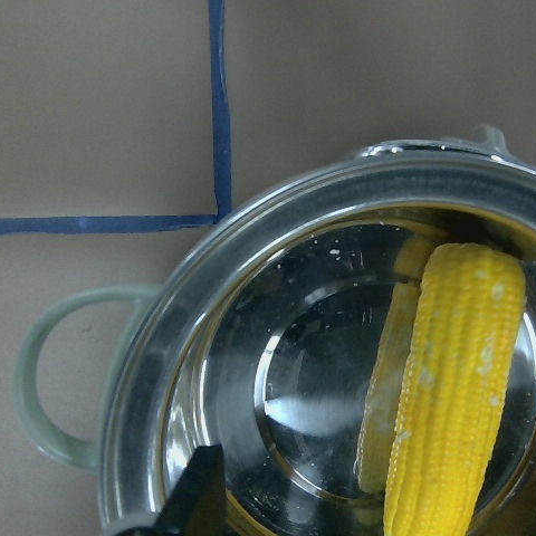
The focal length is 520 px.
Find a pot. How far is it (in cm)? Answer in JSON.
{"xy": [249, 354], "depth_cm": 28.2}
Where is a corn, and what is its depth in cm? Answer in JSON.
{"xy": [470, 307], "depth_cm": 24.7}
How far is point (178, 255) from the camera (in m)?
0.315
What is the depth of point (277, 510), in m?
0.265
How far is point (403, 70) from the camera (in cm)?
32.1
